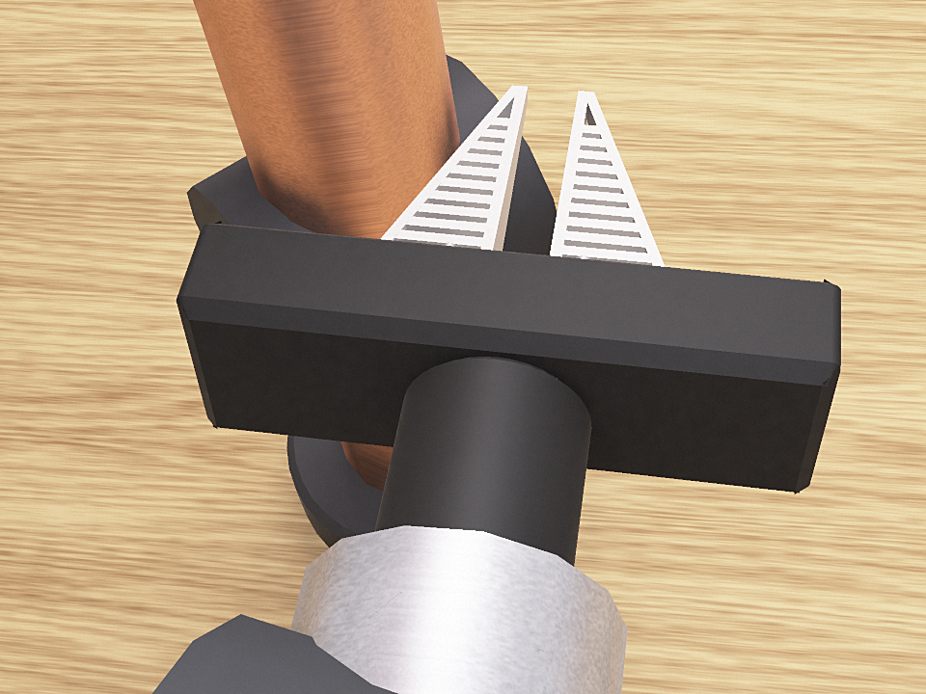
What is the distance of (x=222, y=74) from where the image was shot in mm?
488

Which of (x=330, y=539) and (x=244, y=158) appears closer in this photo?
(x=244, y=158)

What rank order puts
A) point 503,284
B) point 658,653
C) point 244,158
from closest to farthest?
point 503,284, point 244,158, point 658,653

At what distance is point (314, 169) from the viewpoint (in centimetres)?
50.1

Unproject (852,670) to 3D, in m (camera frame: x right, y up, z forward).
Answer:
(0.167, -0.139, 0.660)

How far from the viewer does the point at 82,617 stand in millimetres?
711

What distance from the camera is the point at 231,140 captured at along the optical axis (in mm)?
866

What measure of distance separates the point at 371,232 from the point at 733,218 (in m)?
0.32

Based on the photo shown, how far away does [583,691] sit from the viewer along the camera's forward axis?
0.31 metres

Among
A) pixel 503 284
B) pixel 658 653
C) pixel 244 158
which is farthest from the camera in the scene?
pixel 658 653

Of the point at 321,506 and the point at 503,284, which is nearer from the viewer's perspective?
the point at 503,284

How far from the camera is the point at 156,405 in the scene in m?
0.77

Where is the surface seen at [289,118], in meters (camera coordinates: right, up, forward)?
(-0.054, 0.072, 0.483)

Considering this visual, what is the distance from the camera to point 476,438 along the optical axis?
0.35 meters

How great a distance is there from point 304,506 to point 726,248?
25.7cm

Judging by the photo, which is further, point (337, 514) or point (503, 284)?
point (337, 514)

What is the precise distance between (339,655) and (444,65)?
25.8 centimetres

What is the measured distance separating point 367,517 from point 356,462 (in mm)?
25

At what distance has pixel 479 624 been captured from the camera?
30.5 centimetres

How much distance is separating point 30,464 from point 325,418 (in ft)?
1.33

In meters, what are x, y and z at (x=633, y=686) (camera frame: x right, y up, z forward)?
(0.074, -0.147, 0.666)

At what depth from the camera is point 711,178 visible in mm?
816

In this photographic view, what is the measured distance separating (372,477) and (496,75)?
29.1 centimetres
